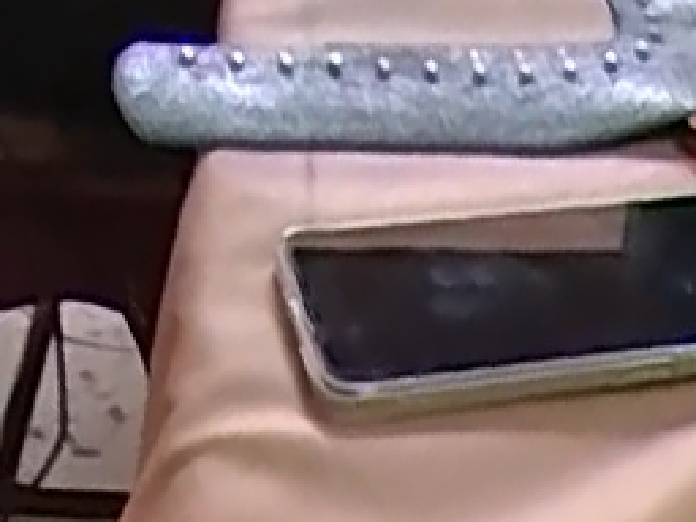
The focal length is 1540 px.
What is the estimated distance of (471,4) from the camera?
1.962ft

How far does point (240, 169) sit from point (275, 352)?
87 millimetres

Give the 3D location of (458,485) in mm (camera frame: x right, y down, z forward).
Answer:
(28, 57, 390)

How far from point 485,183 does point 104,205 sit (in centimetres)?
45.0

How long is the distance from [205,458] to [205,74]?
194 mm

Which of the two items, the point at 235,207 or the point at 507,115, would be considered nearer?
the point at 235,207

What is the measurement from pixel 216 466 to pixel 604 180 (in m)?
0.185

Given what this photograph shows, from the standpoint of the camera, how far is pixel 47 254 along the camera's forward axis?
957 mm

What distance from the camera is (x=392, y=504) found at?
15.01 inches

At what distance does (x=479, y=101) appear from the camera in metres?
0.553

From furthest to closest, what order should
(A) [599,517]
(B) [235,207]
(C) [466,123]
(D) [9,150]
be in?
1. (D) [9,150]
2. (C) [466,123]
3. (B) [235,207]
4. (A) [599,517]

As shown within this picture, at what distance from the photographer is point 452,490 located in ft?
1.273

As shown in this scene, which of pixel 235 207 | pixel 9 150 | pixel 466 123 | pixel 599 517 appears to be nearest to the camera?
pixel 599 517

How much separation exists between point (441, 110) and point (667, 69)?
0.302 feet

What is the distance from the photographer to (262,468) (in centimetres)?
39.5

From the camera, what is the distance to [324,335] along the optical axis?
44.0 cm

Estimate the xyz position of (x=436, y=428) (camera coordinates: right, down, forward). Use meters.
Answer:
(0.023, 0.044, 0.408)

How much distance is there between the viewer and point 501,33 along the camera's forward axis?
58.8cm

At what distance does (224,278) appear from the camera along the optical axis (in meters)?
0.471

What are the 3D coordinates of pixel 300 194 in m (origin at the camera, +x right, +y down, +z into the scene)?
(-0.015, -0.021, 0.501)

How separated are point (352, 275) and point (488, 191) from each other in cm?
7.7

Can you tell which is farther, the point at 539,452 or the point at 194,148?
the point at 194,148

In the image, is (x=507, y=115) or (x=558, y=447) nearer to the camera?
(x=558, y=447)
